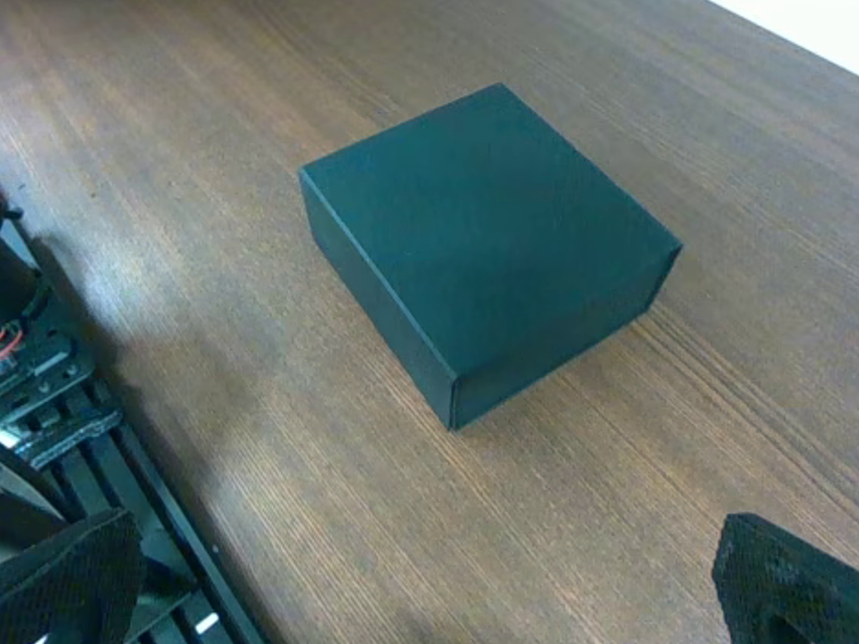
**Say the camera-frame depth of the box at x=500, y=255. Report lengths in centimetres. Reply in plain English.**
38.6 centimeters, roughly.

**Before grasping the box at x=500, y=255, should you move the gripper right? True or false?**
true

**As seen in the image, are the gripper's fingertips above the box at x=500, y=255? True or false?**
False.

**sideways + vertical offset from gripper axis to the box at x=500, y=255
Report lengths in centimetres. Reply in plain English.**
Shift 4.5 centimeters to the right and 4.9 centimeters down.

